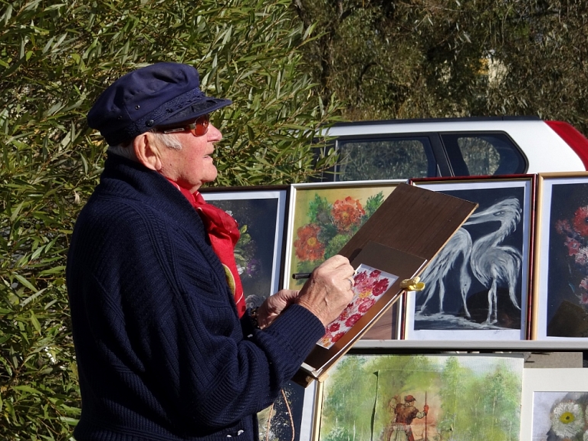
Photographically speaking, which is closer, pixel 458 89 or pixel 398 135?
pixel 398 135

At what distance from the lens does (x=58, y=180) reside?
762cm

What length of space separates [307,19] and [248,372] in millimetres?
18311

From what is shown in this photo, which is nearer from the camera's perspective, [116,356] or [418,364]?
[116,356]

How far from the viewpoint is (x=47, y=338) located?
685cm

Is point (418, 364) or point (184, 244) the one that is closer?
point (184, 244)

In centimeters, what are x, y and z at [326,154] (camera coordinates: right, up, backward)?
(26, 51, -1344)

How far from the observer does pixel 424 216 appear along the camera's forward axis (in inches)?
204

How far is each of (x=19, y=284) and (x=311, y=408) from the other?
1.35m

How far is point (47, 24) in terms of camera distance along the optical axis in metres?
7.06

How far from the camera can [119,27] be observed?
8015 millimetres

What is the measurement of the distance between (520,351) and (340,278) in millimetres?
2450

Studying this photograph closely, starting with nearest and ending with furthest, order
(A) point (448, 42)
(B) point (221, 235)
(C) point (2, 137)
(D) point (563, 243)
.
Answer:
(B) point (221, 235)
(C) point (2, 137)
(D) point (563, 243)
(A) point (448, 42)

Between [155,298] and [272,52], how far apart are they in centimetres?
555

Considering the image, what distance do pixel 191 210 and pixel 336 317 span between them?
0.45m

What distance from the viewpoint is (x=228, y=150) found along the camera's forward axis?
881 centimetres

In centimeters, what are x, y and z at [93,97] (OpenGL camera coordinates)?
(-89, 55, -771)

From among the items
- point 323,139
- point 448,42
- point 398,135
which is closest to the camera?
point 323,139

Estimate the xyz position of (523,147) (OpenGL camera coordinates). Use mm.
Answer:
(1687, 536, -12774)

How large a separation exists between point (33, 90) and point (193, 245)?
3878 mm

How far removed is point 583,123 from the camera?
22154 millimetres

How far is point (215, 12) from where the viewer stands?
8.52m

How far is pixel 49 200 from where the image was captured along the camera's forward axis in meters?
7.36
